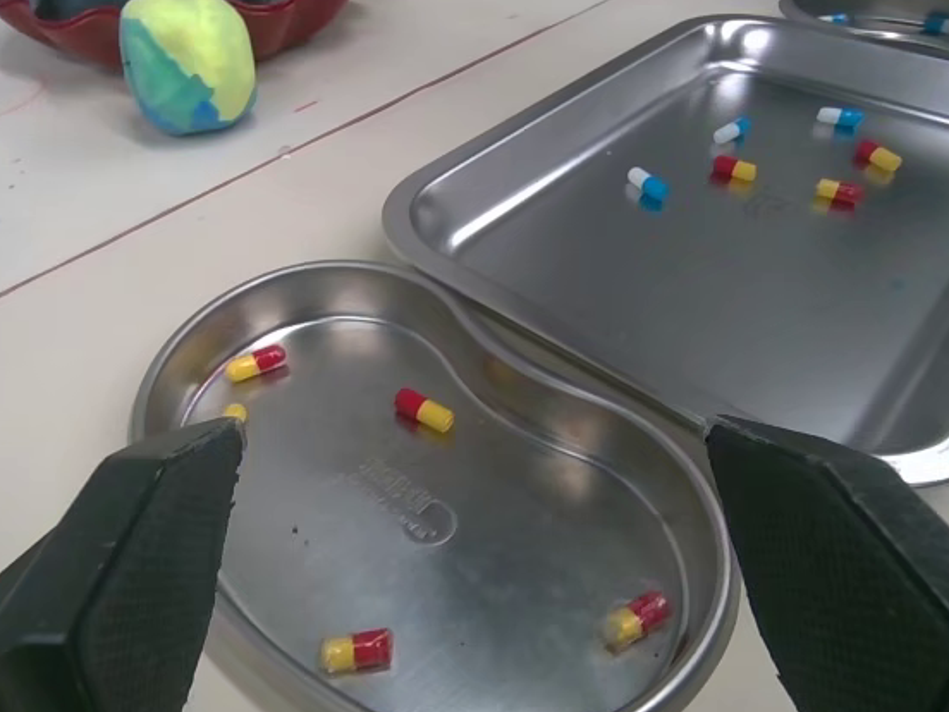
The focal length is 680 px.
Between the paired blue-white capsule at (648, 186) and the small red-yellow capsule at (420, 410), the greater distance from the camera belongs to the paired blue-white capsule.
Lengthwise, the tray at (489, 539) comes in at around 168 mm.
Taking depth into account, the small red-yellow capsule at (420, 410) and the paired blue-white capsule at (648, 186) are 164 mm apart.
